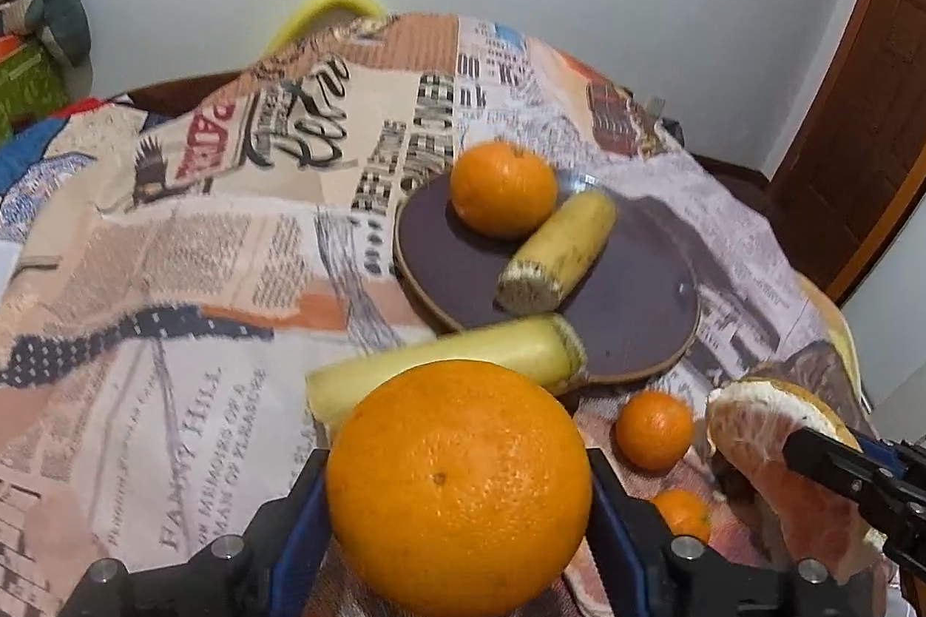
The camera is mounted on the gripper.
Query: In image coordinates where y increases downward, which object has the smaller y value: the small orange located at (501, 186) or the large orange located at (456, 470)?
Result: The small orange
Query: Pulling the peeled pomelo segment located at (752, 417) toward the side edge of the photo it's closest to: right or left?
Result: Right
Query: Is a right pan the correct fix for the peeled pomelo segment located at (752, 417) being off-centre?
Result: Yes
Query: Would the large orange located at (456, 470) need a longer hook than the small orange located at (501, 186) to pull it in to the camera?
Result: No
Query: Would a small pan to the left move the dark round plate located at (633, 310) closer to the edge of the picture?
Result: Yes
